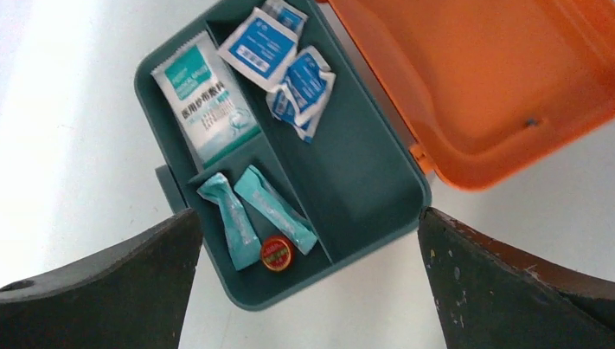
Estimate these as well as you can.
Distance of the spot at pixel (364, 149) from the lens in millimetres?
About 265 millimeters.
Distance from the spot at pixel (425, 218) to the spot at pixel (364, 149) in millimetres?
About 128 millimeters, straight-line.
what depth is the spot at pixel (398, 50) at
Give it in millimetres.
263 millimeters or so.
